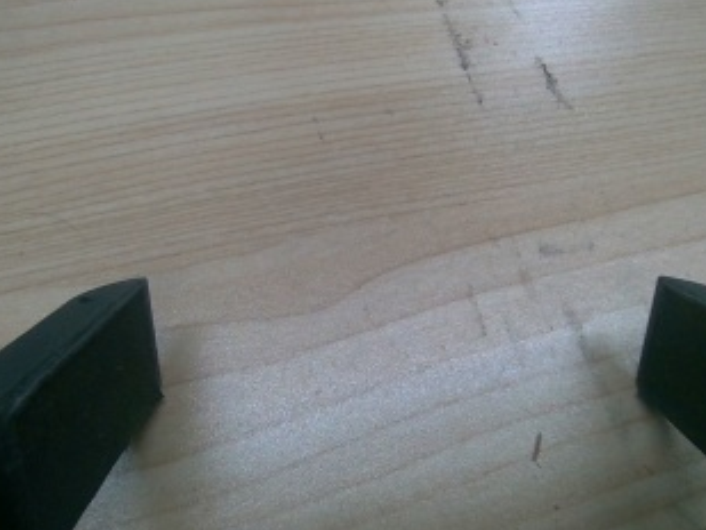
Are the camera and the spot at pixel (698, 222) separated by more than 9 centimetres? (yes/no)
yes

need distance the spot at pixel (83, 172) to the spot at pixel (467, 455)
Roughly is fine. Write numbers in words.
eleven centimetres

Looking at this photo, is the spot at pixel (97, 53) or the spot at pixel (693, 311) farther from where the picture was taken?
the spot at pixel (97, 53)

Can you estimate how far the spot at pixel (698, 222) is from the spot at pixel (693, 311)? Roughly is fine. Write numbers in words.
five centimetres

